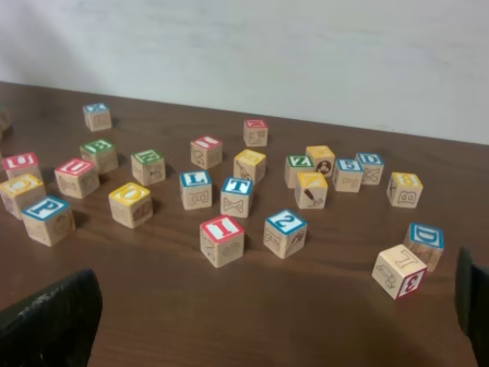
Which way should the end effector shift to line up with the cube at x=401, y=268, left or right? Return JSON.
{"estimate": "right"}
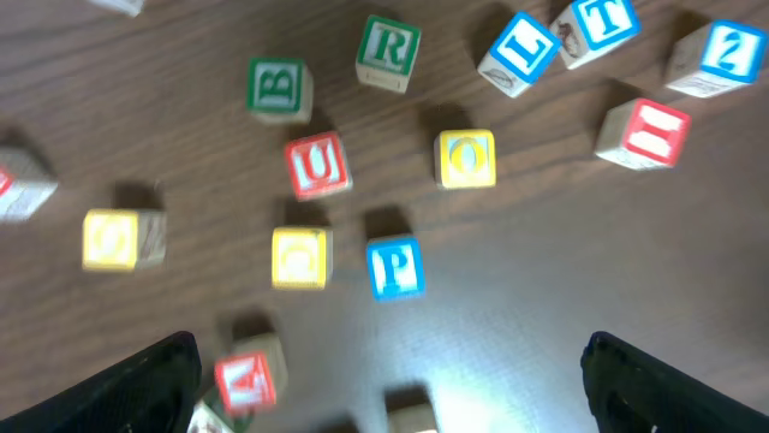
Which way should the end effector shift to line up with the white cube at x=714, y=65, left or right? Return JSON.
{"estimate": "right"}
